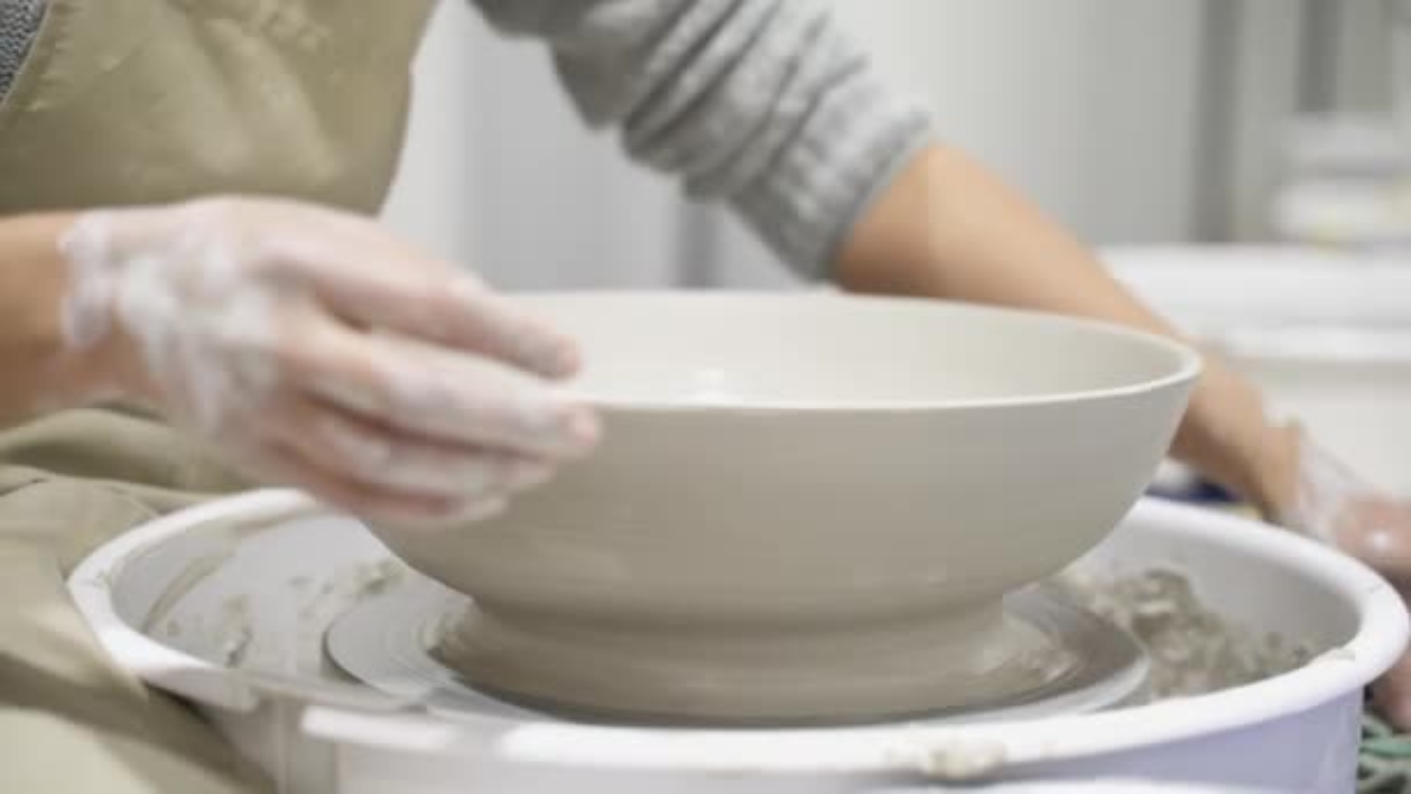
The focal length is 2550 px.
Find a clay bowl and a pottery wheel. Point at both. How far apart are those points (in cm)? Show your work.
Clay bowl: pixel (806, 509), depth ≈ 75.2 cm
Pottery wheel: pixel (437, 611), depth ≈ 92.2 cm
Offset in the image plane ≈ 13.4 cm
Depth offset = 92.2 - 75.2 = 17.0 cm
Straight-line distance = √(offset in the image plane² + depth offset²) = √(13.4² + 17.0²) = 21.6 cm
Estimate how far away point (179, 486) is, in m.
1.033
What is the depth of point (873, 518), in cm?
76.1
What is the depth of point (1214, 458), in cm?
111.2
